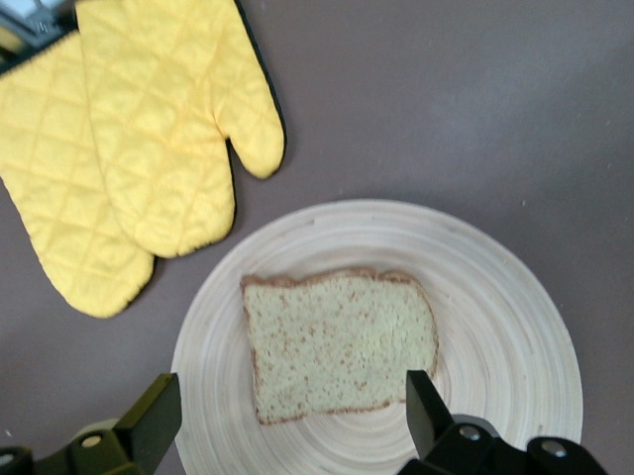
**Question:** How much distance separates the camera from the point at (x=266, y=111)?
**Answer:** 30.9 cm

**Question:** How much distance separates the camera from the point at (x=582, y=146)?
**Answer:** 30.3 cm

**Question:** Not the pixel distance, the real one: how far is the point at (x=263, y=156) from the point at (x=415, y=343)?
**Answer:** 18.9 cm

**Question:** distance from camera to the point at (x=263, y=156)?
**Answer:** 31.1 cm

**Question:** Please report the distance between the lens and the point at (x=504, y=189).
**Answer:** 31.0 cm

